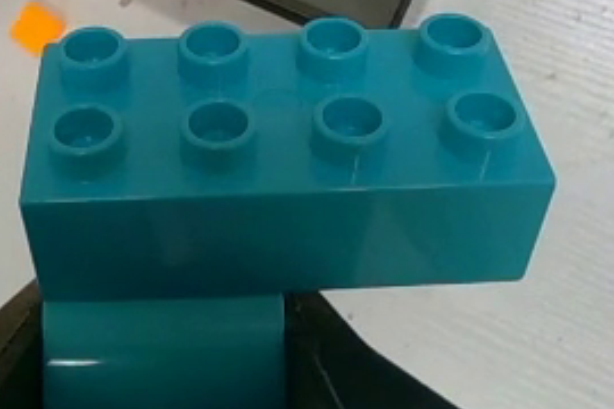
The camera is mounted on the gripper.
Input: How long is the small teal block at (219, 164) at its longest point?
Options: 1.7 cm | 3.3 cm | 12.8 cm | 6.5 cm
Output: 6.5 cm
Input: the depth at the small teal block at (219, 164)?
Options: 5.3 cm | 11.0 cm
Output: 11.0 cm
